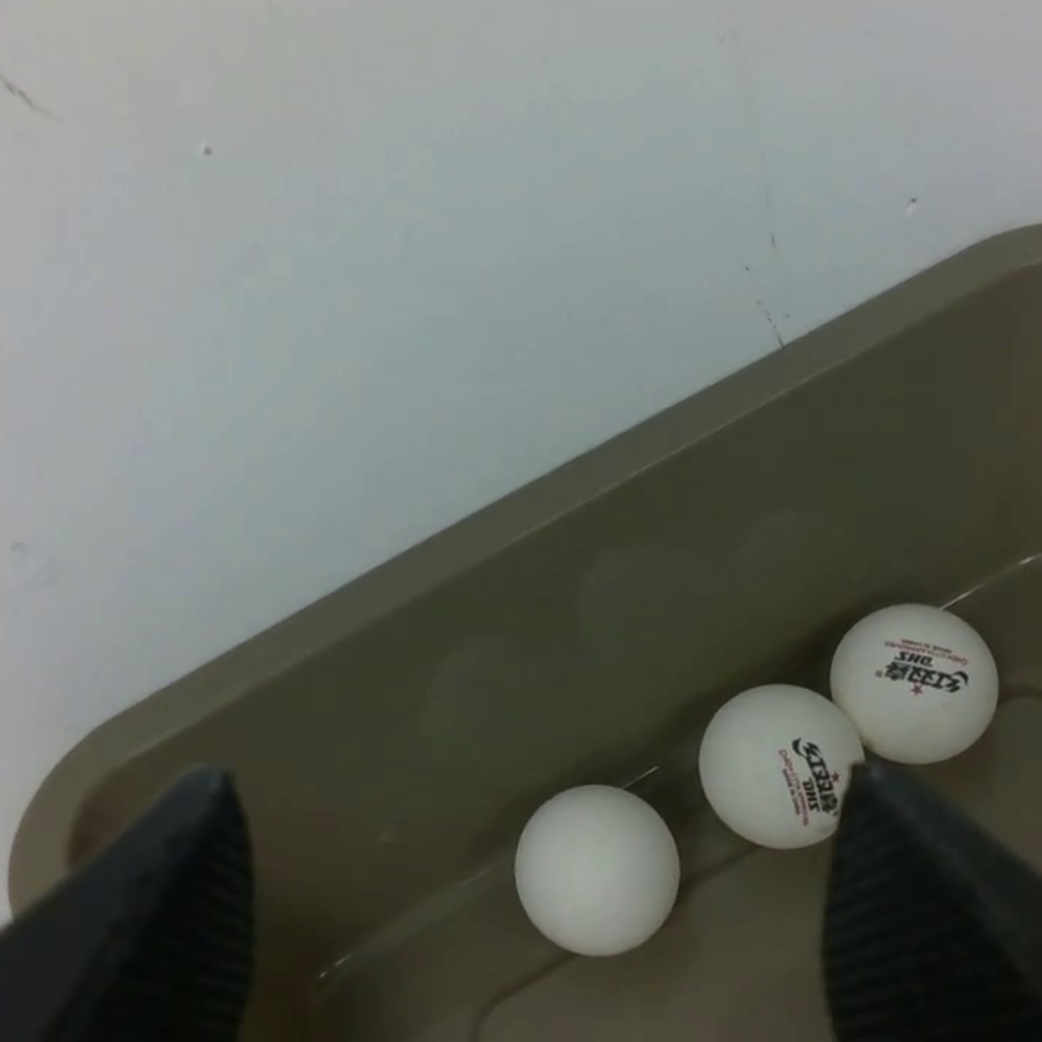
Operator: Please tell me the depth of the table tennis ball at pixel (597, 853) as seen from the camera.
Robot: Approx. 11.9 inches.
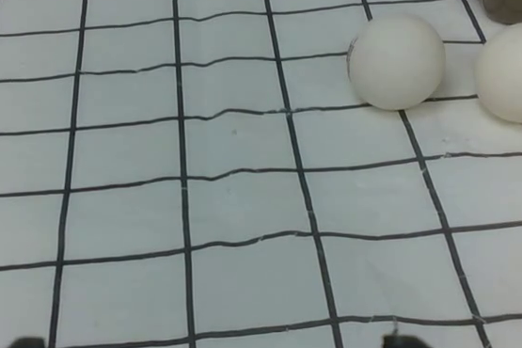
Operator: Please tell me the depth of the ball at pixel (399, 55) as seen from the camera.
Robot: Approx. 13.4 inches.
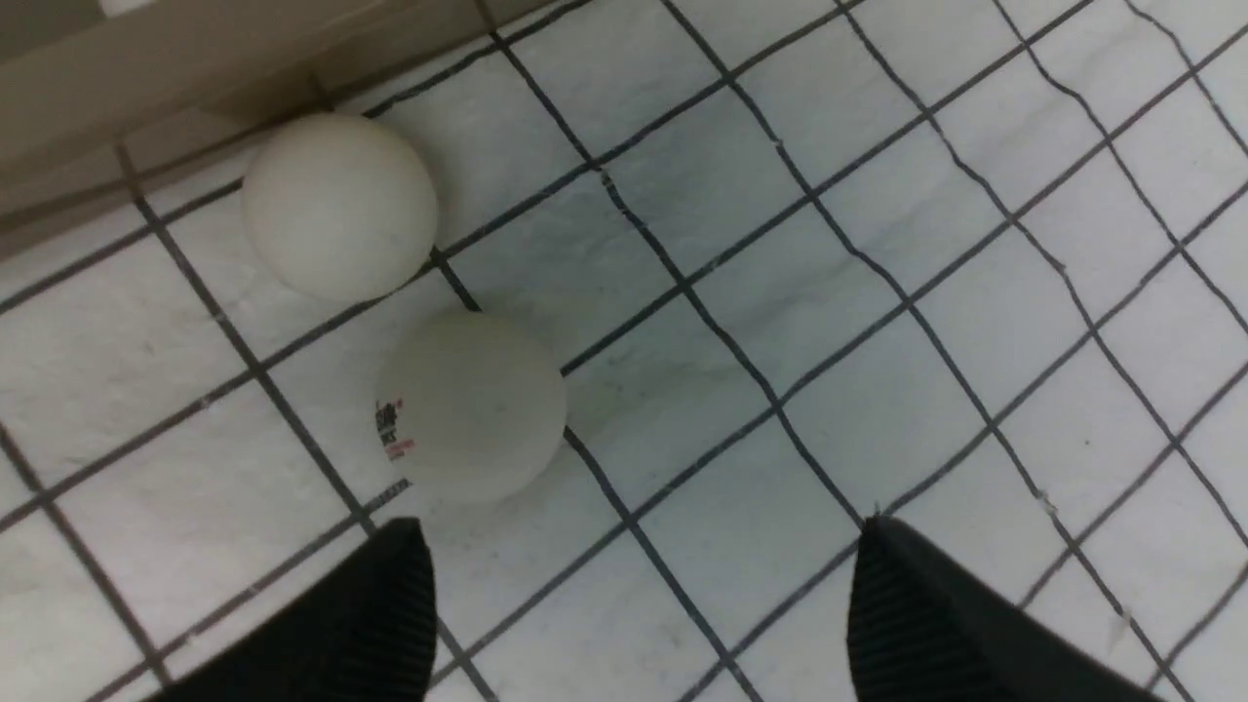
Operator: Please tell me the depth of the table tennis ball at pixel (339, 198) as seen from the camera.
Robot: Approx. 7.1 inches.
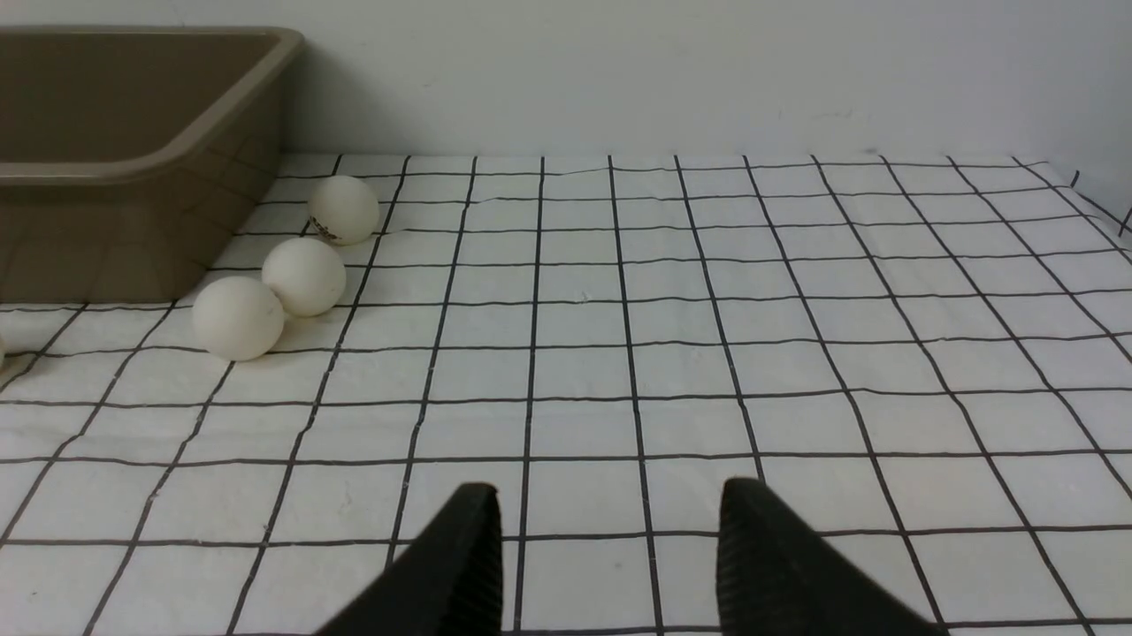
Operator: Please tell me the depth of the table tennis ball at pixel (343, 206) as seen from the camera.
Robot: Approx. 18.5 inches.
